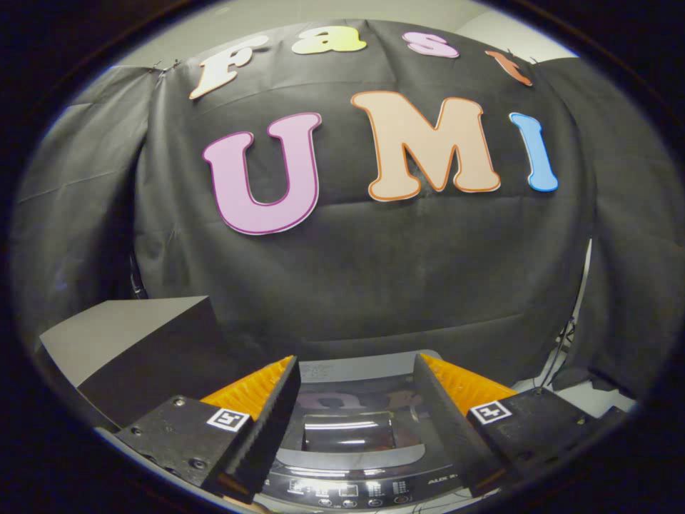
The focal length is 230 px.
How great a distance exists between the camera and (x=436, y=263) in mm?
294

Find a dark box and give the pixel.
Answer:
(138, 350)

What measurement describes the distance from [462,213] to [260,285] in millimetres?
295

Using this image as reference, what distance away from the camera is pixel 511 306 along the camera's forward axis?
1.018ft

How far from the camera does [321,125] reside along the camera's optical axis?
0.253 meters

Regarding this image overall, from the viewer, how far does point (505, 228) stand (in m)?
0.279

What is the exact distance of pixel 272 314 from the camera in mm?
320

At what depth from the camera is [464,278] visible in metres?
0.299

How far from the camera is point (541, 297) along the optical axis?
30.7 cm

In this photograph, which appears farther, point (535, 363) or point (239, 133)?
point (535, 363)

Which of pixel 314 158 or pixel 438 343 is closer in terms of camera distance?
pixel 314 158

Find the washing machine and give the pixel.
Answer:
(352, 456)

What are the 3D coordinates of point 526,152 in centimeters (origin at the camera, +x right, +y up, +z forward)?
(28.7, 19.8, 24.7)

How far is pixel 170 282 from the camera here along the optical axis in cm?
31.5

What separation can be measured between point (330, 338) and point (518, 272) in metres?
0.320

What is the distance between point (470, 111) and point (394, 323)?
14.82 inches

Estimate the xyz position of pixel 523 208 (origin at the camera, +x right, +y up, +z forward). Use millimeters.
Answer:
(271, 88, 270)

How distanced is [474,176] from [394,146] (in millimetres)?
115
